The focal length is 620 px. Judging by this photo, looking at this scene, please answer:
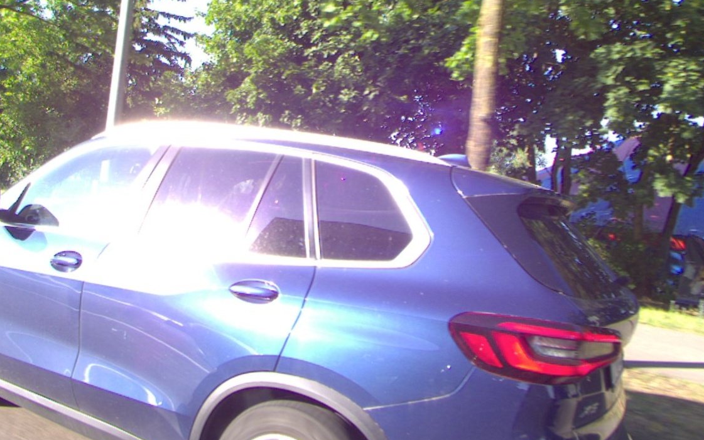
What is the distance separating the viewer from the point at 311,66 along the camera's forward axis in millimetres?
16007

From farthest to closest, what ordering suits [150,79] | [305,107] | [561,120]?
[150,79]
[305,107]
[561,120]

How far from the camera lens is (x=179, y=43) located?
27.1 meters

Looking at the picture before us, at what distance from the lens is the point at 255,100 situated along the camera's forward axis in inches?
626

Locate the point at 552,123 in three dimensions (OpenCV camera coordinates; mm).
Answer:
(3947, -1851, 12611)

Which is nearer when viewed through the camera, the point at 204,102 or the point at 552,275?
the point at 552,275

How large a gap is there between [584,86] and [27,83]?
2030 centimetres

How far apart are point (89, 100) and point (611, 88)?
18779 millimetres

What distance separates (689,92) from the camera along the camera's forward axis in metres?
11.0

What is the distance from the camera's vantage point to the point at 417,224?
2.27 meters

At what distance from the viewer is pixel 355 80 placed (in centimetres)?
1579

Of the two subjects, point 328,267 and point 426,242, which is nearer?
point 426,242

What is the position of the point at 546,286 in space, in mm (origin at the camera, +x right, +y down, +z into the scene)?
(621, 205, 2070)

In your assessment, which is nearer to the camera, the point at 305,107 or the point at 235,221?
the point at 235,221

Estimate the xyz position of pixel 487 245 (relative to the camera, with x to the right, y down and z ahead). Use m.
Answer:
(0.49, 0.09, 2.31)

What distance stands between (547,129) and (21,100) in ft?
77.5

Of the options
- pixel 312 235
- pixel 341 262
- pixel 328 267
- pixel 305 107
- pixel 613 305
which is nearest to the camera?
pixel 613 305

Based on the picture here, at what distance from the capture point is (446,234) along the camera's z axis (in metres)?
2.54

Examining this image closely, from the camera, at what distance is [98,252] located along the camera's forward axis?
281 centimetres

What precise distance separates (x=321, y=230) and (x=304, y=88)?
13.6 meters

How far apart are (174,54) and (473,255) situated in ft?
85.1

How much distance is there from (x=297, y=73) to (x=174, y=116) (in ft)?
19.6

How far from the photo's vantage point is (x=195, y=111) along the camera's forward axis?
66.1 ft
